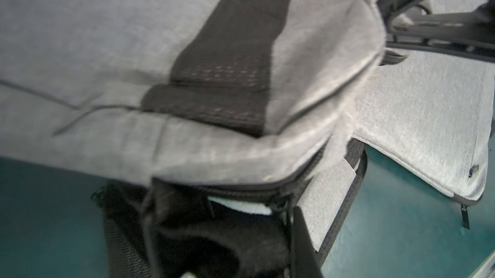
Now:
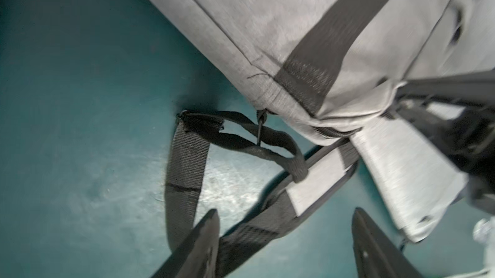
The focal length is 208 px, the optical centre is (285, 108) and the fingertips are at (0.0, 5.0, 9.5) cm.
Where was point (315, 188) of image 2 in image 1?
[325, 206]
